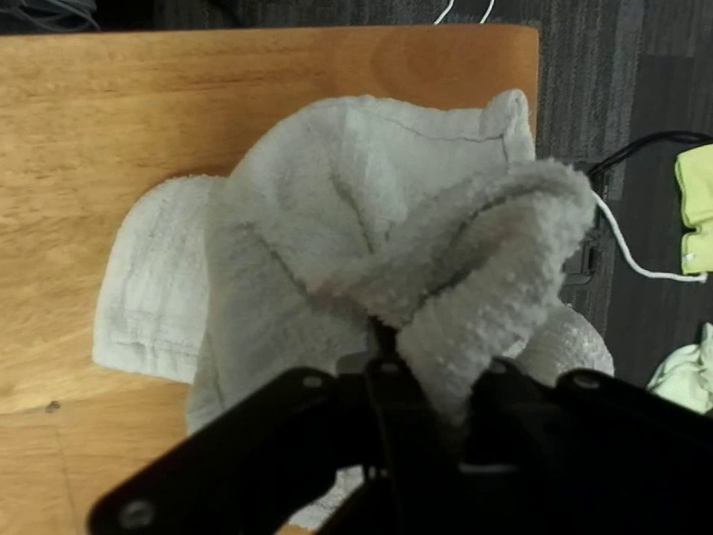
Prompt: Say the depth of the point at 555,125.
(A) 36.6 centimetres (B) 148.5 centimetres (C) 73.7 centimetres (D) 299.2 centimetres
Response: B

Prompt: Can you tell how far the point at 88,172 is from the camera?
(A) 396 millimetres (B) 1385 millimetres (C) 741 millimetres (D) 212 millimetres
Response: D

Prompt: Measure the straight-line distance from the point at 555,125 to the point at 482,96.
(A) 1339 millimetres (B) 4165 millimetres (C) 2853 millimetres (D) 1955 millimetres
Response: A

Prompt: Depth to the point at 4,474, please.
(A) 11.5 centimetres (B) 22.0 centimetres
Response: B

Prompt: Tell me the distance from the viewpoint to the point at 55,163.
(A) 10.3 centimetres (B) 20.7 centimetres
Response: B

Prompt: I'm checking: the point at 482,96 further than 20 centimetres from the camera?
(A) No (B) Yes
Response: B

